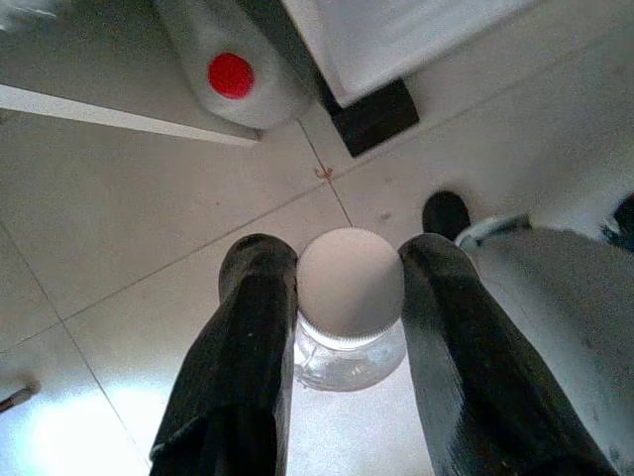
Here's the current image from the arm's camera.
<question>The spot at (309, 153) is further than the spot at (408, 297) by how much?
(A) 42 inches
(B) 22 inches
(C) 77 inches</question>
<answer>B</answer>
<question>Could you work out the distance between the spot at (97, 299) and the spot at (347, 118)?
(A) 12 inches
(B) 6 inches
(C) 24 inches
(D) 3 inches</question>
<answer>C</answer>
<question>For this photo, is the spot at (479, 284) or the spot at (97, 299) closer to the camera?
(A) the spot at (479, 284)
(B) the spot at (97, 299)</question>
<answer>A</answer>
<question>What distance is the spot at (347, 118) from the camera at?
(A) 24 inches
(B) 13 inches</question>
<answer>A</answer>
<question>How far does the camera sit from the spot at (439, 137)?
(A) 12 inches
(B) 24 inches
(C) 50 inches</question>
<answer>B</answer>
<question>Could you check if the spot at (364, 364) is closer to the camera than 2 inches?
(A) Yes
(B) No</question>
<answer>B</answer>
